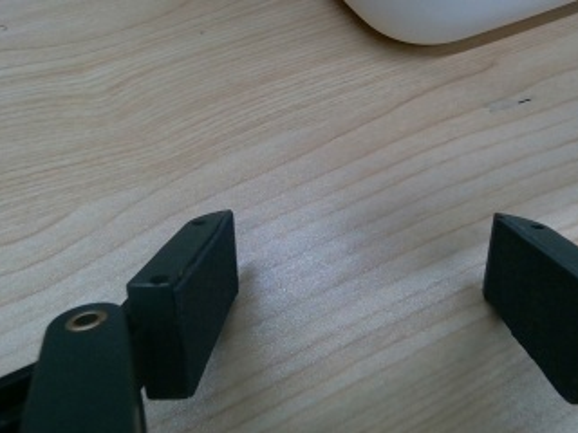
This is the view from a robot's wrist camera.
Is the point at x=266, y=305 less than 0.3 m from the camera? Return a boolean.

true

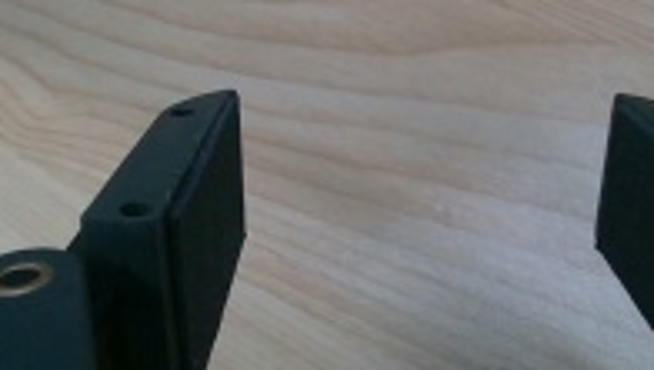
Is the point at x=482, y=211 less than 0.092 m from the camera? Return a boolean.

false

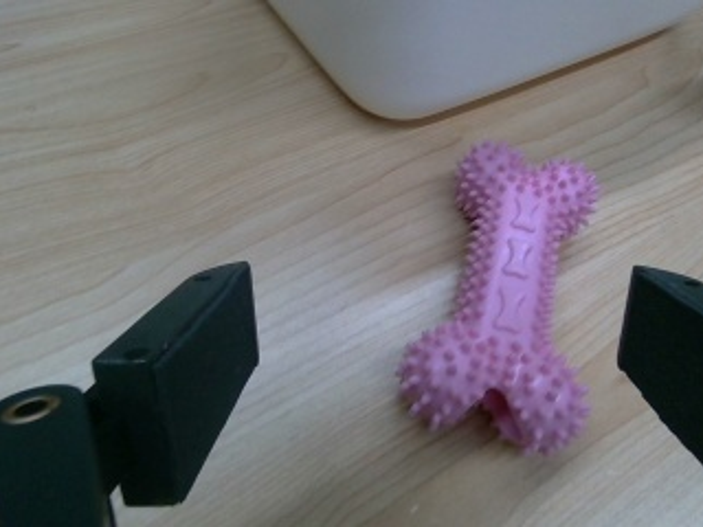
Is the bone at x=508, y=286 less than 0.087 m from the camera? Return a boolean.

false

